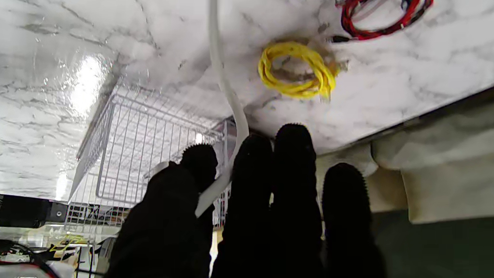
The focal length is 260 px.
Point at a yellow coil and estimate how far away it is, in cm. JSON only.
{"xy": [321, 85], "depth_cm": 31.4}
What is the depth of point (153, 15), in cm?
25.5
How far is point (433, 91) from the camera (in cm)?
38.1
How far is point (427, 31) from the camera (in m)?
0.280
